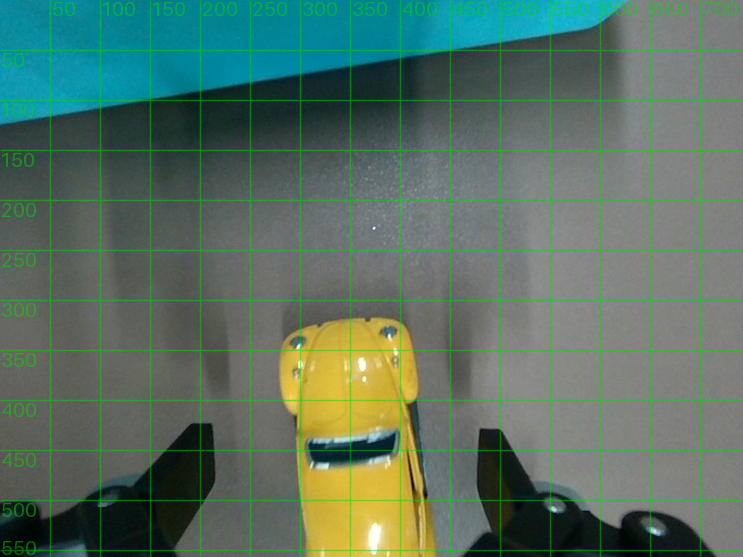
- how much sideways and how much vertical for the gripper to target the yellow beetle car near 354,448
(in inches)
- 0.2 in to the right, 0.6 in up
